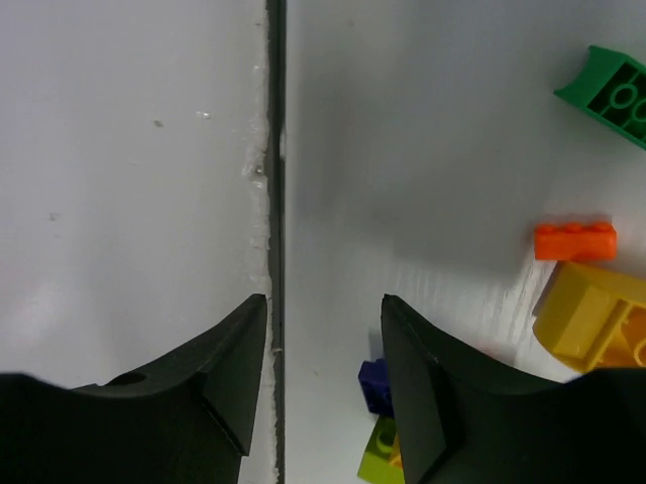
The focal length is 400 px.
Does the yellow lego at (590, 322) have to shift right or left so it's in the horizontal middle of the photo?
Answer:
Left.
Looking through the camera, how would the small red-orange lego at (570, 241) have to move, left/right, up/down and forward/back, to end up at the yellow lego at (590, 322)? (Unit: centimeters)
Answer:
Right 0.2 centimeters / down 2.6 centimeters / back 0.8 centimeters.
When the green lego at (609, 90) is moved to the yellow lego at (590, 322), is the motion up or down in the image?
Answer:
Down.
